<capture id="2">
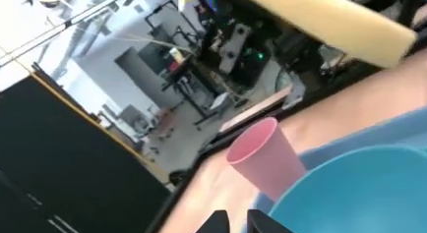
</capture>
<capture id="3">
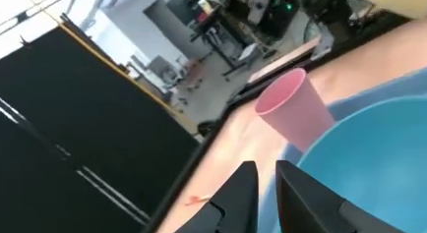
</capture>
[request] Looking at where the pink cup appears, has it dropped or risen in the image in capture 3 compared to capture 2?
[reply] risen
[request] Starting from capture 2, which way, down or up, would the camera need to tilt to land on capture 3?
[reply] down
